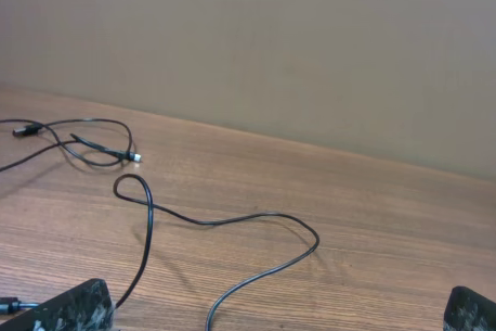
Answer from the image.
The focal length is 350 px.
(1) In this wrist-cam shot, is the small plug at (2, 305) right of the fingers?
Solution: No
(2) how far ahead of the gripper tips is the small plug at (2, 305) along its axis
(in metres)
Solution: Ignoring sideways offset, the small plug at (2, 305) is ahead of the fingertips along the tool axis by 0.111 m.
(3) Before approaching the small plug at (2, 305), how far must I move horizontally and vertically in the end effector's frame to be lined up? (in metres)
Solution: The alignment correction needed for the small plug at (2, 305) in the gripper's frame is 0.200 m left and 0.119 m down.
